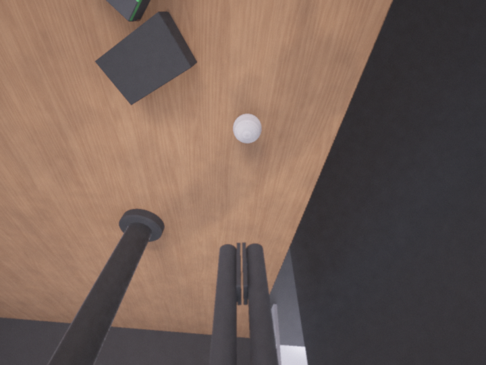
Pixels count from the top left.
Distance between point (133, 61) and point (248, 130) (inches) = 6
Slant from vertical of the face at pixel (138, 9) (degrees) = 1
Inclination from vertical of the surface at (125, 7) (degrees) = 90
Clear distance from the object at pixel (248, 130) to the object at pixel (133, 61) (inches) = 3
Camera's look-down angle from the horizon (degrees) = 51
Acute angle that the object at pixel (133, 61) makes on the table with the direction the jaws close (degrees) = 27
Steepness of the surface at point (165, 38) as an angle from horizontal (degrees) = 0
